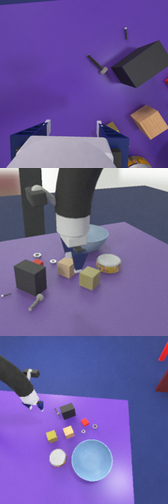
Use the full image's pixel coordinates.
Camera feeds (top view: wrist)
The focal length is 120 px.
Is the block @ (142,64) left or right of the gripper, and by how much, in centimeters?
right 11.8 centimeters

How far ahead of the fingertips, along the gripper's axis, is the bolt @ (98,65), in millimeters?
126 millimeters

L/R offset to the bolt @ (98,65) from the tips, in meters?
right 0.048 meters

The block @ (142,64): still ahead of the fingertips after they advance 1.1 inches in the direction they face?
yes

